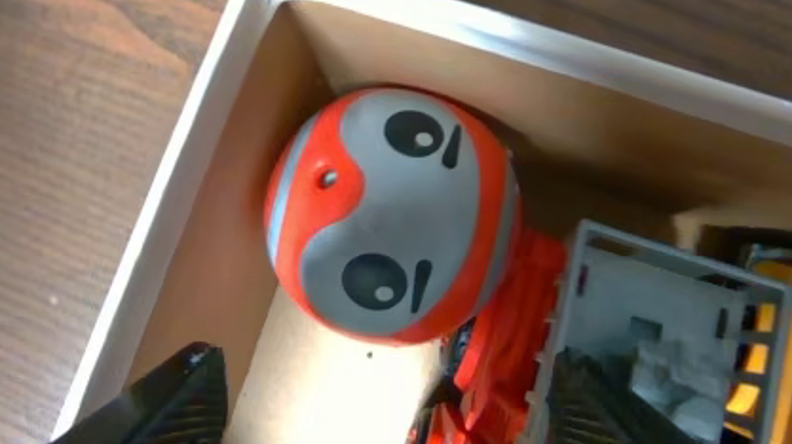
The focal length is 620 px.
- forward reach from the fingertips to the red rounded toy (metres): 0.03
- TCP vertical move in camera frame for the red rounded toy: up
